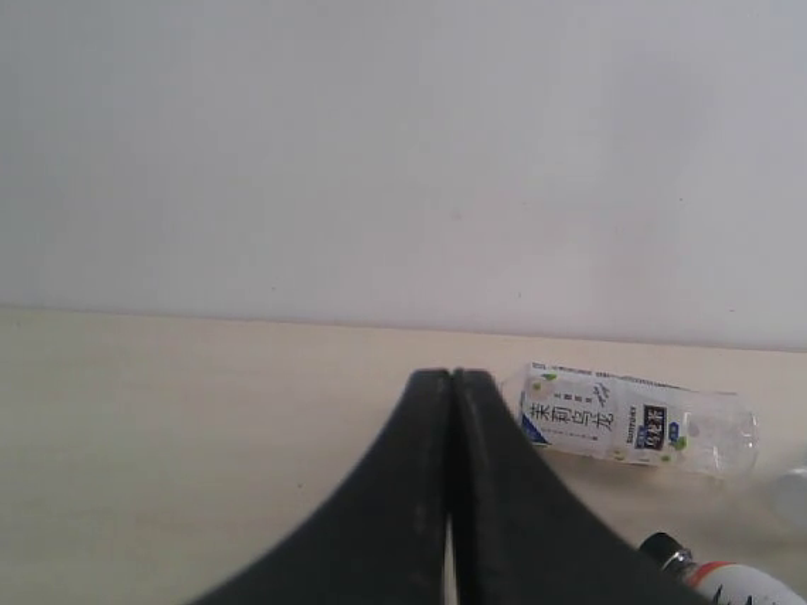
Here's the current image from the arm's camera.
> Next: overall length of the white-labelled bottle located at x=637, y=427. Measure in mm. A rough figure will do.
close to 178 millimeters
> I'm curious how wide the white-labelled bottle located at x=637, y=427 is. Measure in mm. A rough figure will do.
60 millimeters
